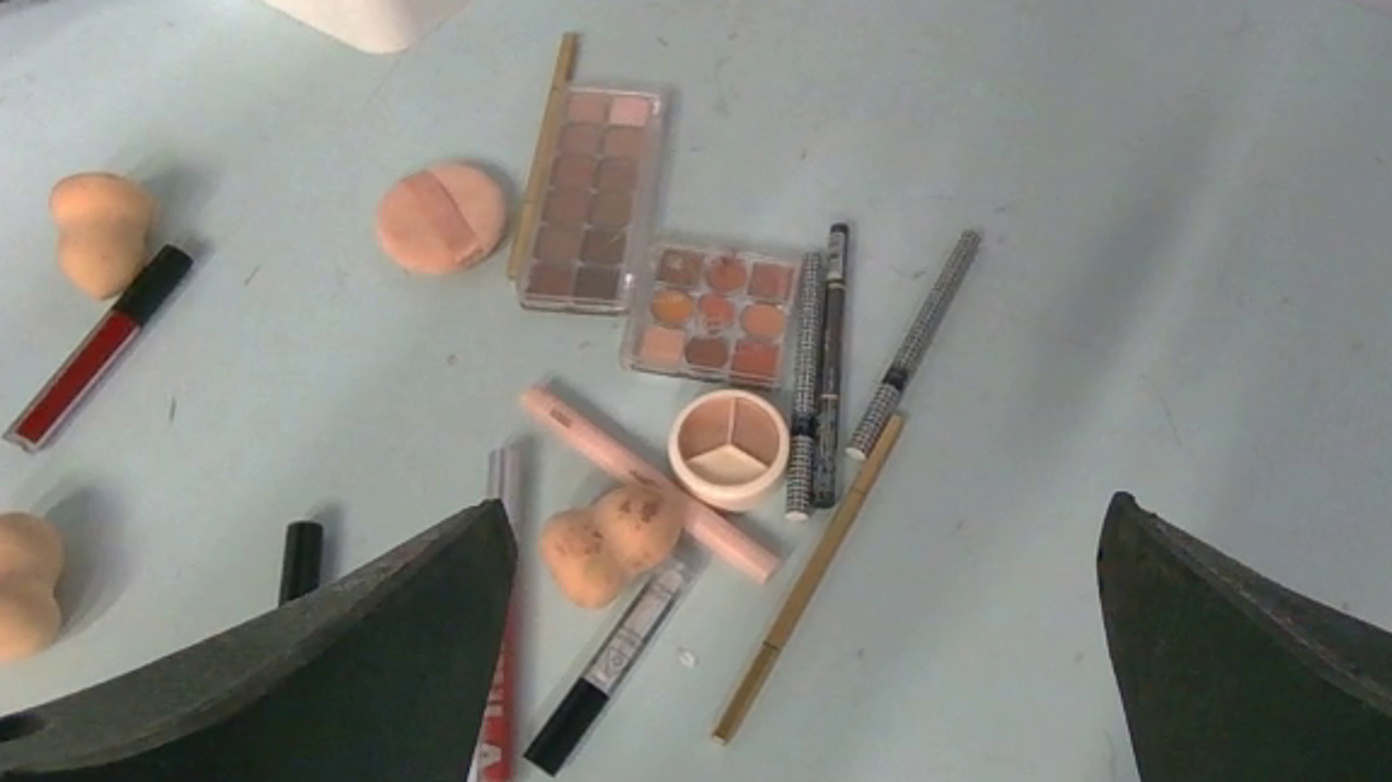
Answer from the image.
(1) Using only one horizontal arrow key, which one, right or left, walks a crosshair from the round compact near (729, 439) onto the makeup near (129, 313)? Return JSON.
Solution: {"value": "left"}
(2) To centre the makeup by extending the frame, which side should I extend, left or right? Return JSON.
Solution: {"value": "left"}
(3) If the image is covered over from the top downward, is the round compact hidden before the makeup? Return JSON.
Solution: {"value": "no"}
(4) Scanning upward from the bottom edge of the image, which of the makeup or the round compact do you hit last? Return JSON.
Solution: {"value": "the makeup"}
